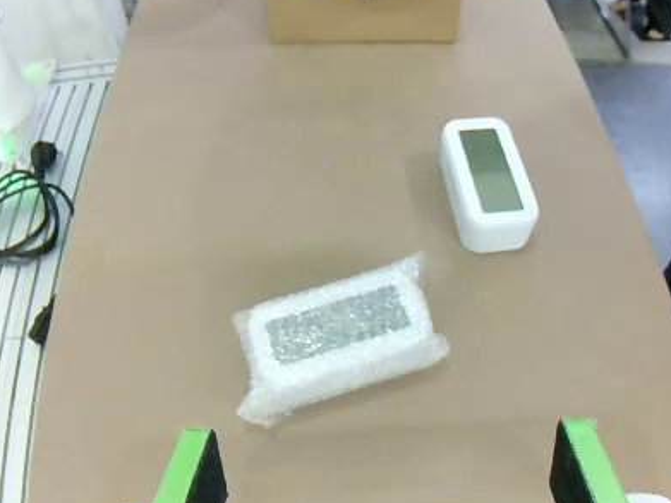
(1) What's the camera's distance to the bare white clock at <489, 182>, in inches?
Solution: roughly 22.6 inches
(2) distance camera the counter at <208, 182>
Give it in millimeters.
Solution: roughly 643 millimeters
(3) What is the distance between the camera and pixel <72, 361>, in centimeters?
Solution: roughly 52.9 centimeters
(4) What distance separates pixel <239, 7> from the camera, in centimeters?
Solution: roughly 83.1 centimeters
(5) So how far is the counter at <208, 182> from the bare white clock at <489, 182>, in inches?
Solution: roughly 11.3 inches
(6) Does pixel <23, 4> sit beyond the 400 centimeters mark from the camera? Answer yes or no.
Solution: no
